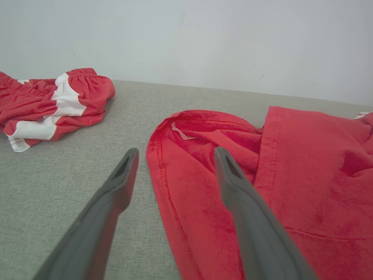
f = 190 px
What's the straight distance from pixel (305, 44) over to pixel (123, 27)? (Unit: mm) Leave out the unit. 541
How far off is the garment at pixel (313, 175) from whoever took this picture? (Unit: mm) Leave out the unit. 192
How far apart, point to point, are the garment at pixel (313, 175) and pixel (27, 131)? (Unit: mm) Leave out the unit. 315
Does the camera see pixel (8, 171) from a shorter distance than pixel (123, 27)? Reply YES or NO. YES
